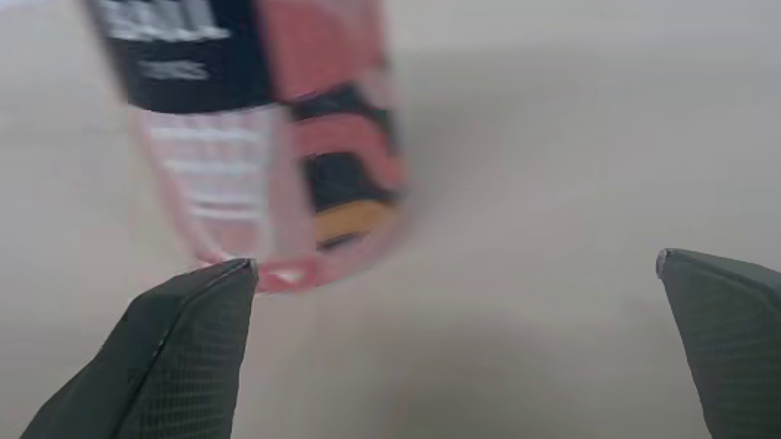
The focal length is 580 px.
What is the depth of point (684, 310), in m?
0.092
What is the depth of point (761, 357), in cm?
7.2
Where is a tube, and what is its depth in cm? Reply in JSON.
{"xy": [270, 91], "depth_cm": 12.8}
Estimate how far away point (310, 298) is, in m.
0.154
